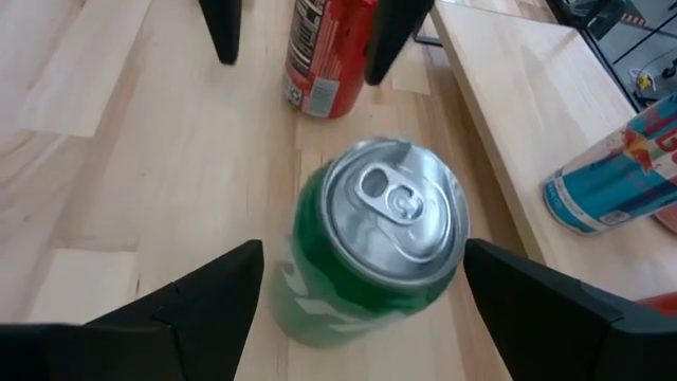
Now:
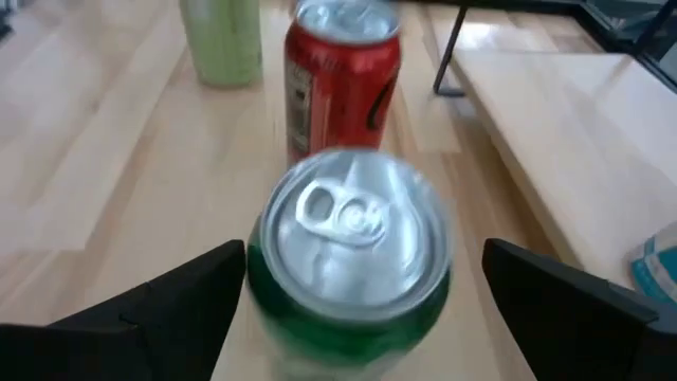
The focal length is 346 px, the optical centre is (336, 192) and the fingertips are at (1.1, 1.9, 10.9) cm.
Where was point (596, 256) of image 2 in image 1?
[523, 182]
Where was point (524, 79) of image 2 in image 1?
[491, 37]
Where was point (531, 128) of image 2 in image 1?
[492, 80]
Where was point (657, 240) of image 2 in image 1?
[565, 168]
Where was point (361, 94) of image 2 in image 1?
[364, 22]
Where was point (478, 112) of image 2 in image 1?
[451, 62]
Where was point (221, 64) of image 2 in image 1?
out of view
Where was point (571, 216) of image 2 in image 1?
[511, 152]
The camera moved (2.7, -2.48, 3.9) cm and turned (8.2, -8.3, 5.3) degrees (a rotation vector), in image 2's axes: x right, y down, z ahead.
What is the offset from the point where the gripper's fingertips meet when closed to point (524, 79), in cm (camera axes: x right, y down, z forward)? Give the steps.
Same point in image 1: (491, 37)
Lens distortion: small, but there's too little parallax to triangulate reliably
Depth ≈ 29.7 cm
Right of the camera ≈ 16.3 cm
Down from the camera ≈ -9.8 cm
Offset = (right, down, depth) - fingertips = (16.3, -9.8, 29.7) - (1.1, 1.9, 10.9) = (15.2, -11.7, 18.8) cm
Between the fingers? no
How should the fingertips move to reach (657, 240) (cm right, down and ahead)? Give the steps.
Same point in image 1: (565, 168)
Lens distortion: small
Corrected for the turn = (565, 168) rotated by (-8.2, 8.3, -5.3) degrees = (643, 192)
Disparity in y = 192 - 240 = -48 px
Pixels from centre = 192 - 192 = 0 px
Depth = (focal length × move down - pixels from centre × move ahead) / disparity = (346 × (-2.48) - 0 × 3.9) / (-48) = (-858.08 - 0) / (-48) = -858.08 / (-48) = 17.9 cm
Right of the camera ≈ 16.8 cm
Down from the camera ≈ 2.5 cm
Offset = (right, down, depth) - fingertips = (16.8, 2.5, 17.9) - (1.1, 1.9, 10.9) = (15.7, 0.6, 7.0) cm
Between the fingers? no
